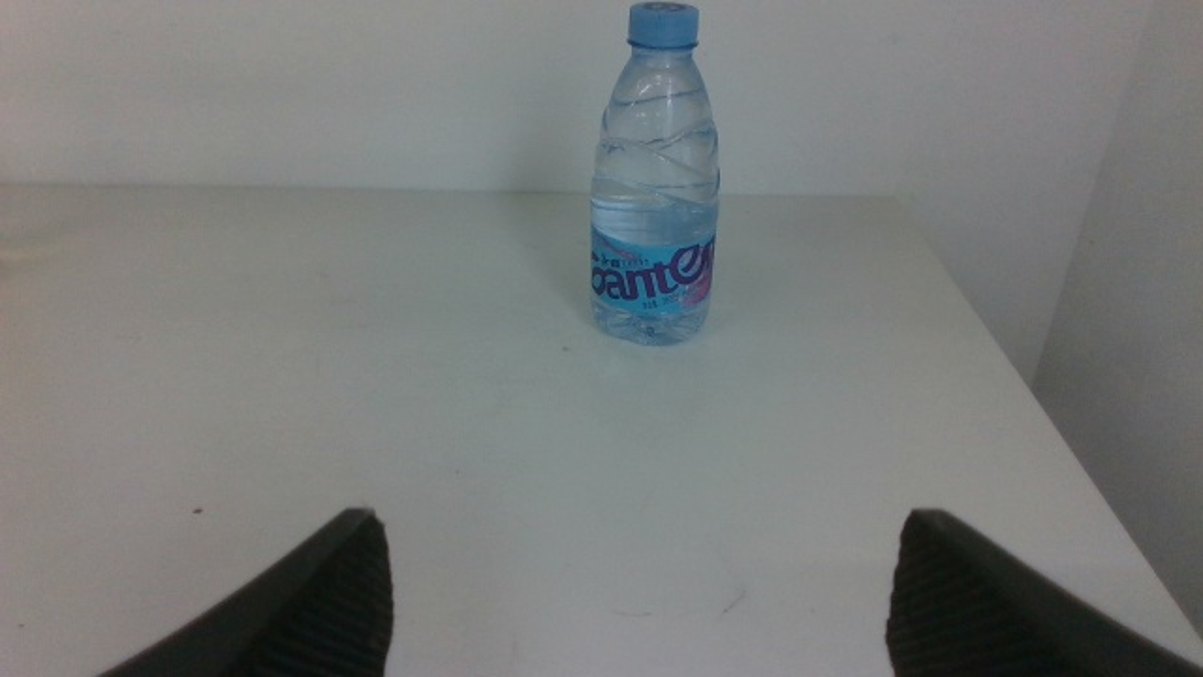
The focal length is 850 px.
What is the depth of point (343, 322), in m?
0.48
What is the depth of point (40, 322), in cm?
47.4
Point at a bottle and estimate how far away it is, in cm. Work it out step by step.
Pixel: (653, 205)
Opposite edges: (594, 169), (718, 176)
Size in the image = √((718 - 594)² + (176 - 169)²) = 124 px
Physical size ≈ 6.2 cm
Depth = focal length · physical size / size in the image = 850 · 6.2 / 124 = 42.5 cm
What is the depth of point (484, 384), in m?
0.43
